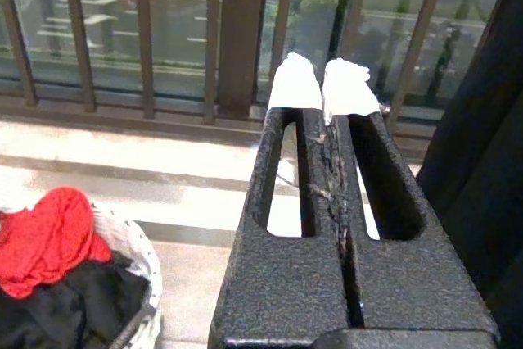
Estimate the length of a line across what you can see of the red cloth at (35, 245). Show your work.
True span: about 12.6 cm
Edge pixels: (20, 211), (52, 284)
Span in the image = sqrt((52 - 20)^2 + (284 - 211)^2) = 80 px
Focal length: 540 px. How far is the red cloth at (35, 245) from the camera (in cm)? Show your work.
Depth = focal length * true span / span in the image = 540 * 12.6 / 80 = 85.0 cm
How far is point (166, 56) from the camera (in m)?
1.099
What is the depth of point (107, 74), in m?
1.146
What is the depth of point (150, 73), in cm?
112.6
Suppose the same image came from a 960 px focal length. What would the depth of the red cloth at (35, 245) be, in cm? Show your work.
Depth = focal length * true span / span in the image = 960 * 12.6 / 80 = 151.2 cm
